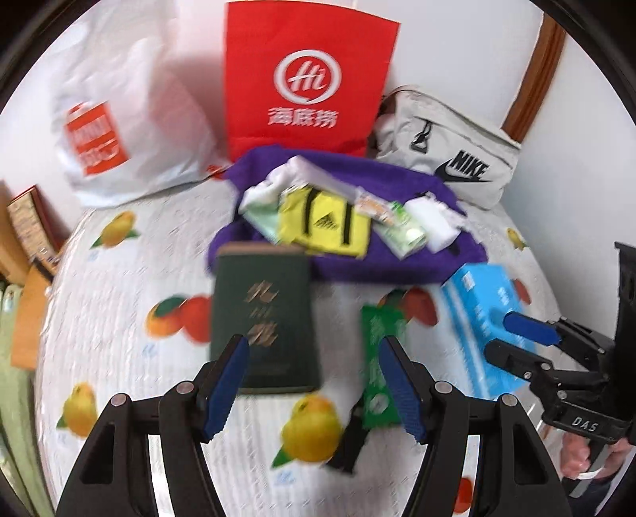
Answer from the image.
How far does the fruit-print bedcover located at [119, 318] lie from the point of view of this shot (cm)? 20.0 cm.
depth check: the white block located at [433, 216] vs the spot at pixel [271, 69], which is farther The white block located at [433, 216].
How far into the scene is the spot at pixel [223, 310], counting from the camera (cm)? 16.7 cm.
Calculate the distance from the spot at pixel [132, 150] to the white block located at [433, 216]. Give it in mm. 406 mm.
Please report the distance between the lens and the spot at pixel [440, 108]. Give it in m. 0.310 m.
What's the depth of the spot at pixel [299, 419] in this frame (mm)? 188 mm.
